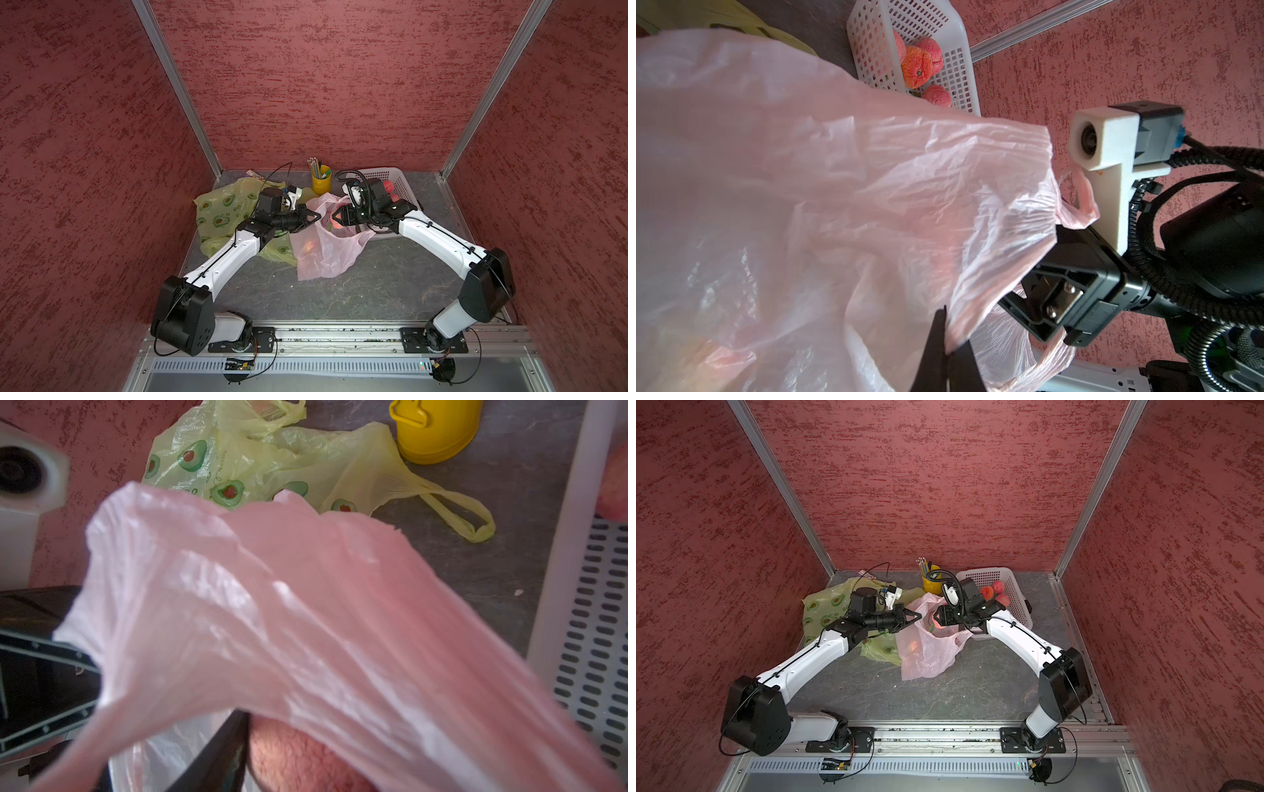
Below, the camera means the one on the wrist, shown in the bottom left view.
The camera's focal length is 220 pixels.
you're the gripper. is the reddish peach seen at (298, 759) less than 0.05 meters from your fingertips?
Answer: yes
